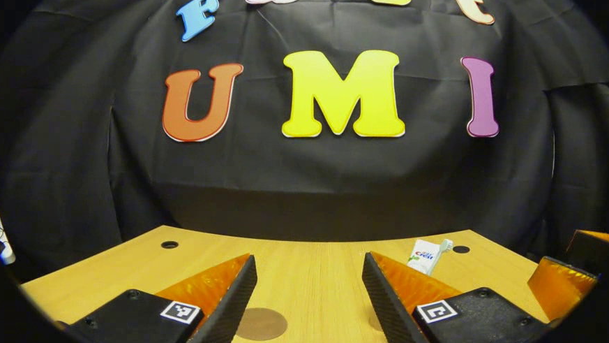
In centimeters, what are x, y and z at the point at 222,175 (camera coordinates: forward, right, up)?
(63.4, -24.6, -1.5)

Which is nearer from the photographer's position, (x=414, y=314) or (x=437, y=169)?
(x=414, y=314)

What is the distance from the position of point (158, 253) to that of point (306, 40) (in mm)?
835

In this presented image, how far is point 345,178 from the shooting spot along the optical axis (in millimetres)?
610

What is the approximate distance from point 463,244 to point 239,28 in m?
1.110

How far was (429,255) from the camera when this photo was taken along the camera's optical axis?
0.257 meters

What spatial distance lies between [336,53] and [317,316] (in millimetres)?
752

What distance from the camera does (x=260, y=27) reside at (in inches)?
24.44

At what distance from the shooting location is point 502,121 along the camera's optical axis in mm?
516

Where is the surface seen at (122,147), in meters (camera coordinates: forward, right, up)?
(0.602, -0.660, 0.090)

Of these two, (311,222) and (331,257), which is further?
(311,222)

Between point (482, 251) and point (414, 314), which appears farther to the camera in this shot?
point (482, 251)

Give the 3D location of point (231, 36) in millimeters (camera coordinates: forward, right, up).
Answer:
(631, -266, 543)

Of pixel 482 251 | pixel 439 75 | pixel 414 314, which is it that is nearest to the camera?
pixel 414 314

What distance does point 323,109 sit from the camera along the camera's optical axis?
1.993 feet

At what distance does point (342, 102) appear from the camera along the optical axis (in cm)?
60.0

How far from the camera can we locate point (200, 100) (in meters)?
0.635

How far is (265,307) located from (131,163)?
2.285 ft

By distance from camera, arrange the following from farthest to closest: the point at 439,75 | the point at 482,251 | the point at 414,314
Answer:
the point at 439,75
the point at 482,251
the point at 414,314

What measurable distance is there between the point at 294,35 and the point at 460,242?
914 millimetres

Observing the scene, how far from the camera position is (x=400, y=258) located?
50.7 cm

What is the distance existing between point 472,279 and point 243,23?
43.44 inches

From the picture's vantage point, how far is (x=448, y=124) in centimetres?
55.5
